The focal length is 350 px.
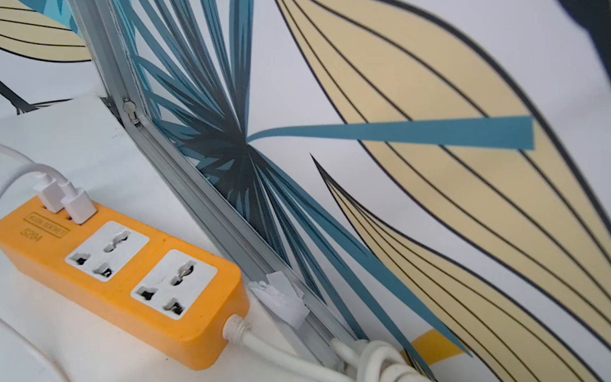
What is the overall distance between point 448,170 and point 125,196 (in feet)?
0.817

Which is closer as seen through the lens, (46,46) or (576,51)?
(576,51)

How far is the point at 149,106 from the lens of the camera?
41.9 cm

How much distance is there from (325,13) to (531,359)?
0.492 feet

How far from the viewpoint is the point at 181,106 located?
0.334 m

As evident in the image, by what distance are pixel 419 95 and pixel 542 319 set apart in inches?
3.37

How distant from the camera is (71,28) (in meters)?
0.406

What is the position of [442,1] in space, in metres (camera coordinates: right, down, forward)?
(0.040, -0.051, 0.106)

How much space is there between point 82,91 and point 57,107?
0.163 feet

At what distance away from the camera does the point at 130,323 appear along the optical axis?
18.8 cm

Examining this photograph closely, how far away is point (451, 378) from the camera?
0.574ft

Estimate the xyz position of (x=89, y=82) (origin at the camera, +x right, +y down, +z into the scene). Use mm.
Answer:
(-246, -113, 431)

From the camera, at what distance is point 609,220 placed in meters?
0.090

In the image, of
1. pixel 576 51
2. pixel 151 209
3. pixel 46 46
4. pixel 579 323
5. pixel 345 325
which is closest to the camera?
pixel 576 51

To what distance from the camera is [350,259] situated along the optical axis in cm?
20.7

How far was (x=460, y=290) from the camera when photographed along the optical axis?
0.144m

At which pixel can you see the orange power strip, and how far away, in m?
(119, 270), 0.196 m

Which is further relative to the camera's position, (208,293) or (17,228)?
(17,228)
